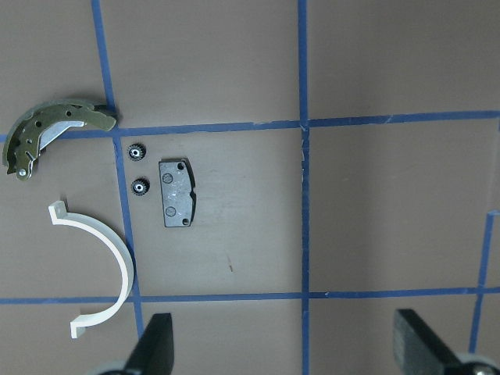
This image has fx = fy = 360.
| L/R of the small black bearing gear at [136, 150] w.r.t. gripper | Left. |
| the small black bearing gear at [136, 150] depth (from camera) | 45.8 centimetres. |
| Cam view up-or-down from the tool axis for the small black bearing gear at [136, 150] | Up. |
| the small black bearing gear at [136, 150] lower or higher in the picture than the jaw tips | Higher. |
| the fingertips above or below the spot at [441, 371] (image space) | Above. |
